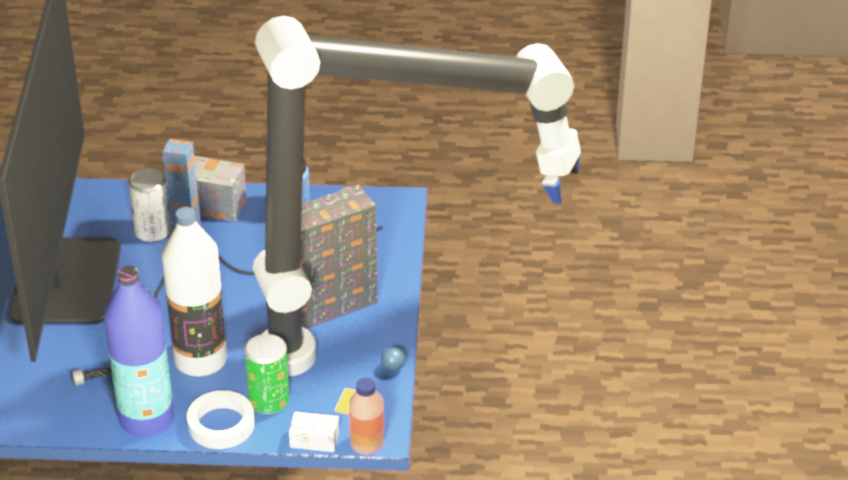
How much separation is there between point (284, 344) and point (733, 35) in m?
2.34

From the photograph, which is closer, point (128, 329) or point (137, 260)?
point (128, 329)

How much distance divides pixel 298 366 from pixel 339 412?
11.1 cm

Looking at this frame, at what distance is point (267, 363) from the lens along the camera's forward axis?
117.35 inches

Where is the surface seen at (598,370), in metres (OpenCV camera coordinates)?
(0.378, 0.283, 4.111)

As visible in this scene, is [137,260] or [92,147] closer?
[137,260]

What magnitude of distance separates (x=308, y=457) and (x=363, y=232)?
39.6cm

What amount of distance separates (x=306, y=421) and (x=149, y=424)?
249 mm

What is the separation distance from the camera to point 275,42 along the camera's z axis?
274.0 centimetres

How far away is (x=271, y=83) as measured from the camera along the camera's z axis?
9.141 feet

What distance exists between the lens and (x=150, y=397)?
2968 mm

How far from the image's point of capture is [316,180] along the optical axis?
15.144ft

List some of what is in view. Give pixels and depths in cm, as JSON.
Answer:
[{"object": "bottle", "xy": [138, 357], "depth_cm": 290.7}, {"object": "bolt", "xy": [88, 375], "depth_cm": 310.3}]

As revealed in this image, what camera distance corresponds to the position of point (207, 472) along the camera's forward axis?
12.735 ft

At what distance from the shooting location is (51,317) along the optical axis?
3219mm

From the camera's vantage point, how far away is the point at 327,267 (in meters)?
3.15

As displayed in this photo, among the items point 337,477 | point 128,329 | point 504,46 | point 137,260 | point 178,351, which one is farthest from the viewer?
point 504,46

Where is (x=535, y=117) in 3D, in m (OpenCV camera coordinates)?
(0.179, -0.197, 3.042)
